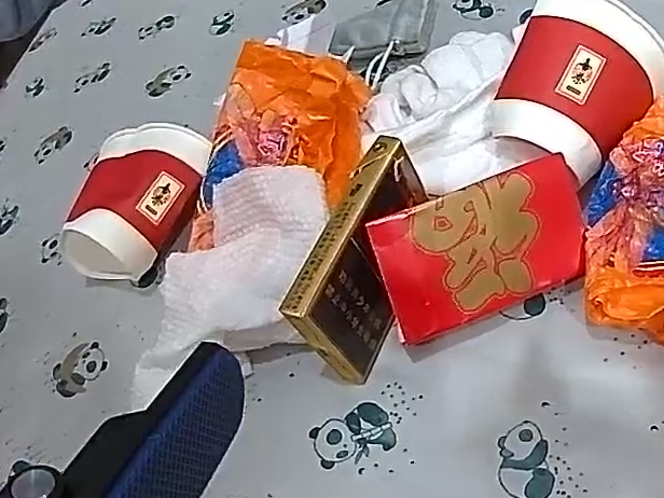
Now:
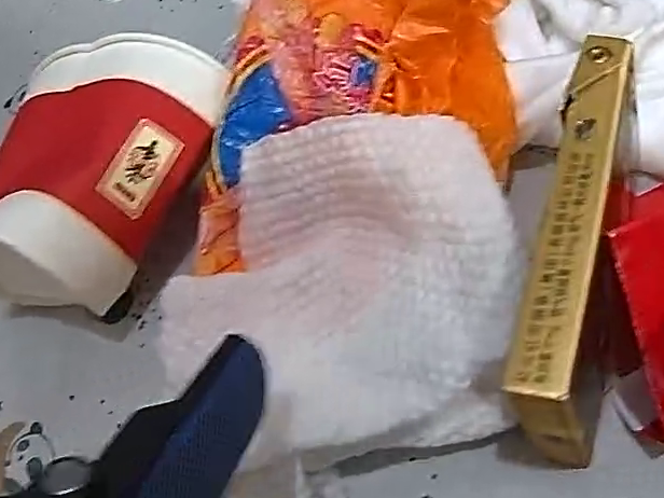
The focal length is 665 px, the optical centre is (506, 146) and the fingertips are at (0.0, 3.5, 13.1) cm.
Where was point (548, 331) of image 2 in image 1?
[304, 286]
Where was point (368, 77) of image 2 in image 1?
[284, 146]
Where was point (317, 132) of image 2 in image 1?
[242, 176]
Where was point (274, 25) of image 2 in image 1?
[235, 118]
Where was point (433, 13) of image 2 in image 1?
[319, 108]
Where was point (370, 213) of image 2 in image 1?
[269, 219]
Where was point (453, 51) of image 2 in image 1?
[333, 128]
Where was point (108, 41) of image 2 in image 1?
[144, 127]
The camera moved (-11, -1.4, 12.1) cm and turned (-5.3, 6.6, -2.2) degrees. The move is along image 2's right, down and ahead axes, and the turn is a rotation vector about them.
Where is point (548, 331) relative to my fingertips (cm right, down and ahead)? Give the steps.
Same point in image 1: (304, 286)
Lens distortion: small
Without the rotation = (304, 286) rotated by (5.3, -6.6, 2.2) degrees = (216, 218)
Shift in x = 216 - 548 = -332 px
Pixels from centre = 216 - 506 = -290 px
Depth = (focal length * move right - pixels from centre * move ahead) / shift = (665 * (-11) - (-290) * 12.1) / (-332) = (-7315 - (-3509)) / (-332) = -3806 / (-332) = 11.5 cm
Right of the camera = (x - centre x) * depth / focal length = (548 - 506) * 11.5 / 665 = 0.7 cm
Down from the camera = (y - centre y) * depth / focal length = (331 - 146) * 11.5 / 665 = 3.2 cm
From the fingertips = (right, down, depth) - fingertips = (0.7, 3.2, 11.5) - (0.0, 3.5, 13.1) = (0.7, -0.3, -1.6) cm
Between the fingers? yes
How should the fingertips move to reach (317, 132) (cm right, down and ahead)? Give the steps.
Same point in image 1: (242, 176)
Lens distortion: too large to triangulate
Depth by eye ~ 15.7 cm
Right of the camera = (x - centre x) * depth / focal length = (317 - 506) * 15.7 / 665 = -4.5 cm
Down from the camera = (y - centre y) * depth / focal length = (132 - 146) * 15.7 / 665 = -0.3 cm
From the fingertips = (right, down, depth) - fingertips = (-4.5, -0.3, 15.7) - (0.0, 3.5, 13.1) = (-4.5, -3.8, 2.6) cm
Between the fingers? no
